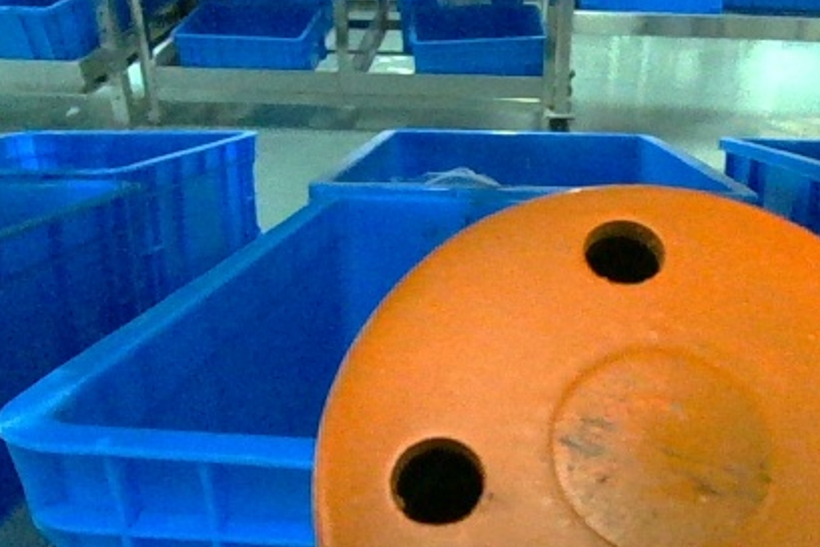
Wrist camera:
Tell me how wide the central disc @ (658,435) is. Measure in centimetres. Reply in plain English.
From the image, the width of the central disc @ (658,435) is estimated at 2.0 centimetres.
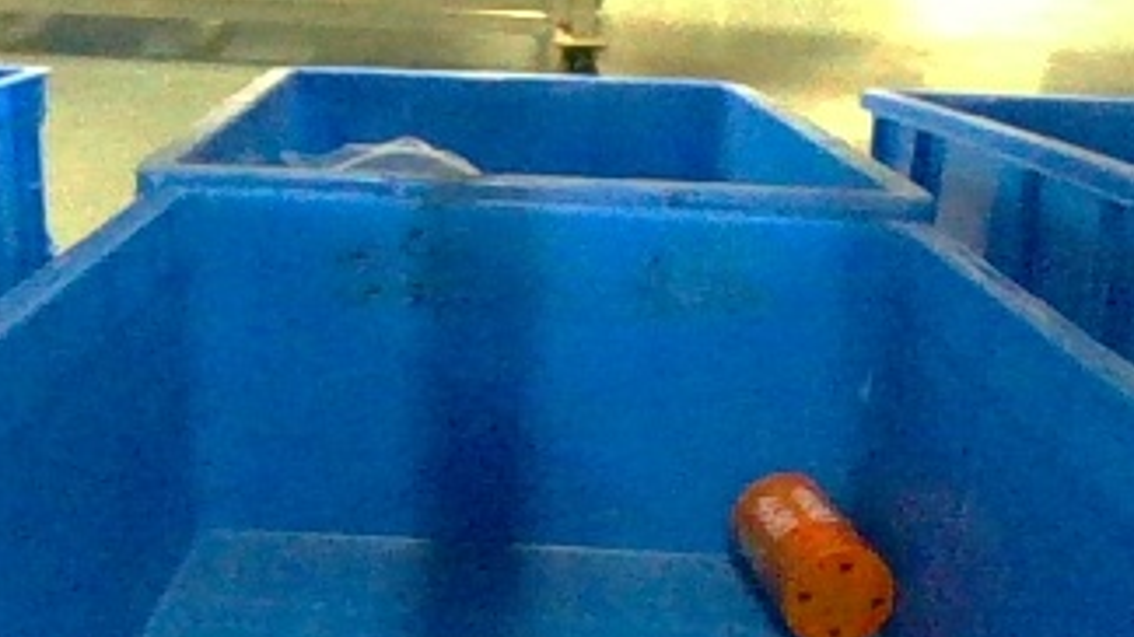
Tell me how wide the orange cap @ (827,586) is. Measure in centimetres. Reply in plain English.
From the image, the width of the orange cap @ (827,586) is estimated at 4.2 centimetres.
